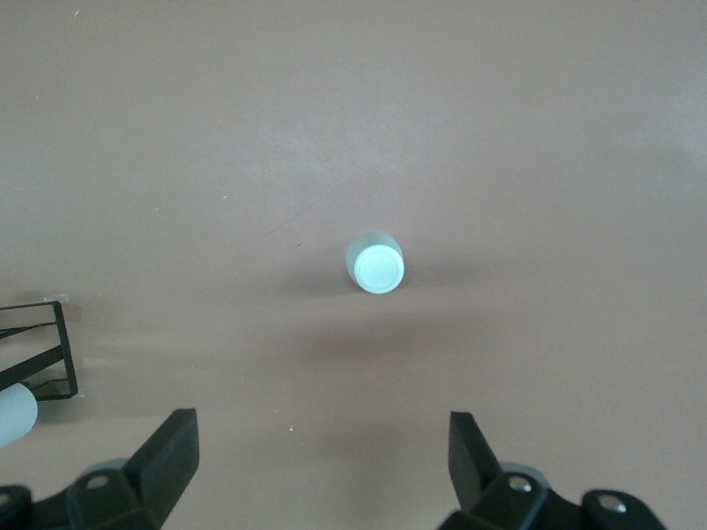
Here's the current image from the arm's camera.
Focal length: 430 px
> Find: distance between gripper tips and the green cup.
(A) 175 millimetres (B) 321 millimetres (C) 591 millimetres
B
